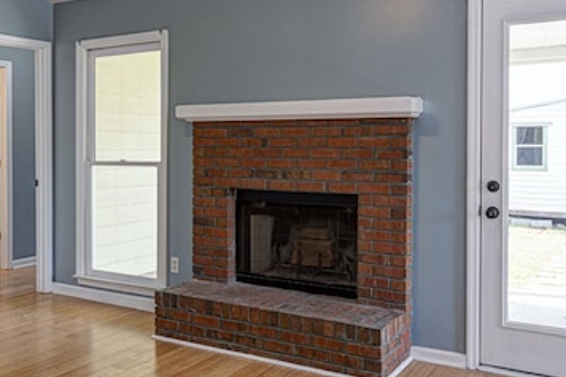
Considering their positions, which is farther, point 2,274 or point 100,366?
point 2,274

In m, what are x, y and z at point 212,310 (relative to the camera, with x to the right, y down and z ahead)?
(-0.44, 0.75, 3.90)

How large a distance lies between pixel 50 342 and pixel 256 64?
2.27 m

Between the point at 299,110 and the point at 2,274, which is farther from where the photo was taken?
the point at 2,274

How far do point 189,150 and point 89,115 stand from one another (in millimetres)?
1108

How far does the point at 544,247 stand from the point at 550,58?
1002 mm

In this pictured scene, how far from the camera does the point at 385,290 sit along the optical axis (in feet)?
12.6

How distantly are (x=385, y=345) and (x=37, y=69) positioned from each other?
3.63 meters

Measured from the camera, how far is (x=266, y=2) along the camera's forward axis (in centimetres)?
419

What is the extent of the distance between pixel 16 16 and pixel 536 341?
425 cm

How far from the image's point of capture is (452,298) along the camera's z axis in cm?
378

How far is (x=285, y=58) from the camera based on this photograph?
13.6 feet

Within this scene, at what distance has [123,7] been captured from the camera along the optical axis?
4783 millimetres

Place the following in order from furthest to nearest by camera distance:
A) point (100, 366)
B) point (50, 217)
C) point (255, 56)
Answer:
point (50, 217), point (255, 56), point (100, 366)

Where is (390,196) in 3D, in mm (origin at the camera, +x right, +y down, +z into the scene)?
(615, 42, 3786)

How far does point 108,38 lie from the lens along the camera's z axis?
4.85m

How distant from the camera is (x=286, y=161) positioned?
4089 mm

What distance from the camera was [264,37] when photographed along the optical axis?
4.22 m

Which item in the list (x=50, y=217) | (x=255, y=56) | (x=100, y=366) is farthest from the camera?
(x=50, y=217)

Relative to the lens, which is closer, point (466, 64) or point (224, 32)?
point (466, 64)

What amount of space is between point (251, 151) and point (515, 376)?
2001mm

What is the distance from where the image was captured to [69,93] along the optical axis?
5098 mm

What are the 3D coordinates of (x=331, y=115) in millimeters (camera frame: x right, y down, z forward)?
(284, -442, 3830)
